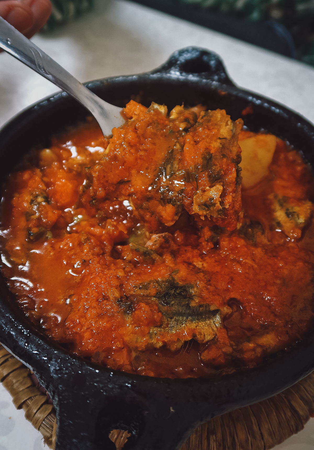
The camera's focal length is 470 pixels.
The longest side of the cast iron pan handle near (195, 66) is approximately 56 millimetres.
